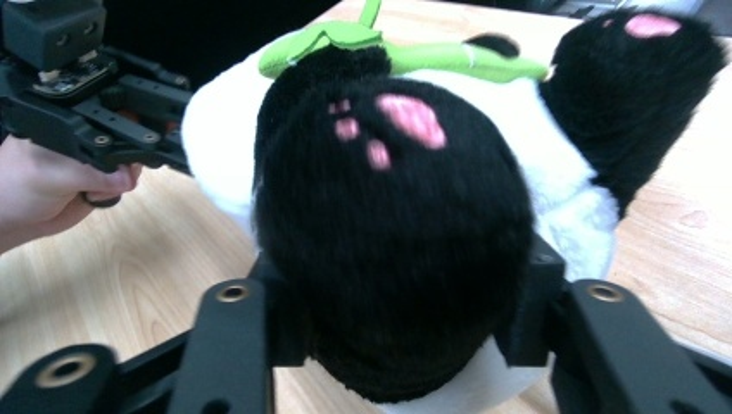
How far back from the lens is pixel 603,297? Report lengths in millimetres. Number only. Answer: 67
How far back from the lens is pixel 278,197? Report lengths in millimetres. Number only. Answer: 70
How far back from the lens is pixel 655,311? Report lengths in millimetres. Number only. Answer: 197
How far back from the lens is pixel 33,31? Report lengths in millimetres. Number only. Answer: 177
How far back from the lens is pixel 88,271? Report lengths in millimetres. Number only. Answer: 346
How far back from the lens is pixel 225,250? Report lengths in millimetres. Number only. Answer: 314
